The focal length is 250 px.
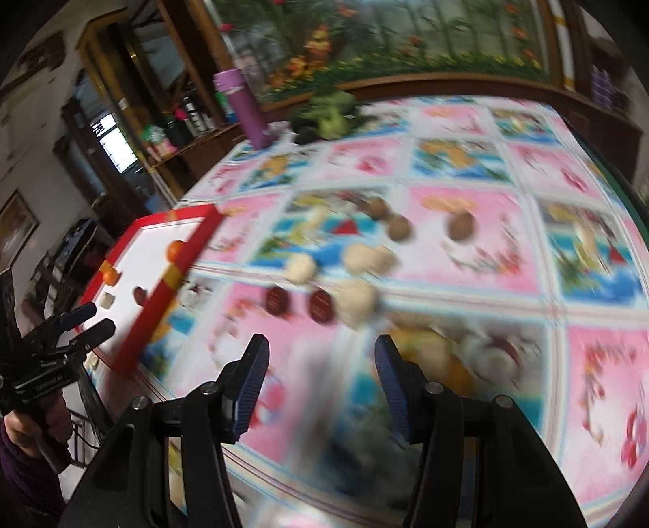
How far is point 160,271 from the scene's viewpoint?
0.967 ft

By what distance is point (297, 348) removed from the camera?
0.548 feet

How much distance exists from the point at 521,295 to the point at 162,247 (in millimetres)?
447

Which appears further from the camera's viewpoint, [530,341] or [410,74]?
[410,74]

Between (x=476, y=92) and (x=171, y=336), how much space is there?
1326 mm

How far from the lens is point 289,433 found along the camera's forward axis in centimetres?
12.8

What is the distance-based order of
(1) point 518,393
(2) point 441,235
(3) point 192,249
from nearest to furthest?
(1) point 518,393
(2) point 441,235
(3) point 192,249

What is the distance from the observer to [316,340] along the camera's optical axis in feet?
0.55

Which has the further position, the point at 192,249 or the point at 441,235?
the point at 192,249

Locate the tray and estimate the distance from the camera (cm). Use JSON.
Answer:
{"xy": [162, 293], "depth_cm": 24.2}

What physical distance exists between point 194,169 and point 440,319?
1.86 metres

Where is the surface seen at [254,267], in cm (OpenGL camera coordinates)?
(-6.6, 0.6, -23.9)

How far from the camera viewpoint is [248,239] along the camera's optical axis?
27.6 cm

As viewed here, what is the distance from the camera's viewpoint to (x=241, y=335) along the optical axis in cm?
19.0

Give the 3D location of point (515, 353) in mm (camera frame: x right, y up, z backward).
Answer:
(117, -48, -112)

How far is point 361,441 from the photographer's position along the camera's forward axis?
114 millimetres

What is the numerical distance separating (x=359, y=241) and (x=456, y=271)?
8.8 centimetres

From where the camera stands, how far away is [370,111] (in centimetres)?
44.3
